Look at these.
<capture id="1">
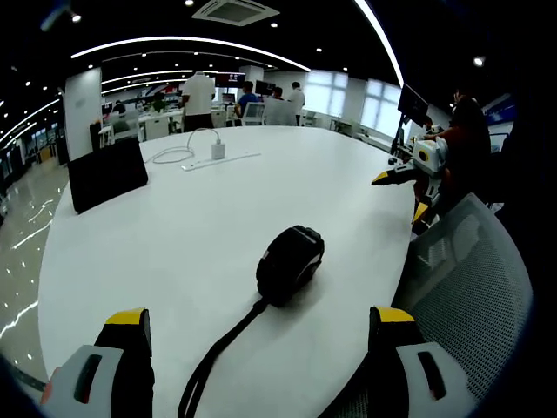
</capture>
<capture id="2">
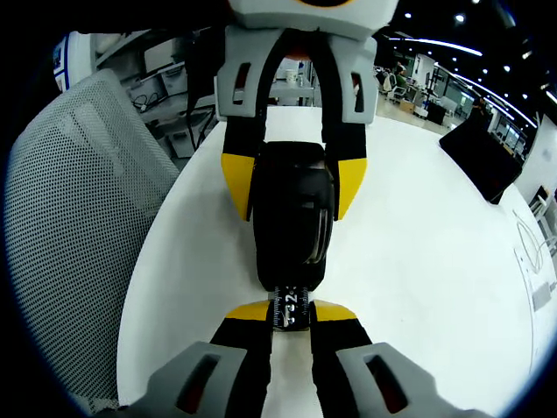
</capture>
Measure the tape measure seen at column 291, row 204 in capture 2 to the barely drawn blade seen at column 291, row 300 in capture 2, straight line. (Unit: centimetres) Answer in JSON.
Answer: {"result_cm": 6.7}
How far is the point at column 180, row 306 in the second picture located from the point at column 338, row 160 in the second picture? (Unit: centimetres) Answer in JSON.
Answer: {"result_cm": 15.6}
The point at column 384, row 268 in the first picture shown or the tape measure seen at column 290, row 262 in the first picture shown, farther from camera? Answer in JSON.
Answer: {"result": "point at column 384, row 268 in the first picture shown"}
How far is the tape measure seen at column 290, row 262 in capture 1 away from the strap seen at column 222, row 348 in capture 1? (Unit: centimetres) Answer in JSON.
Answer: {"result_cm": 12.2}
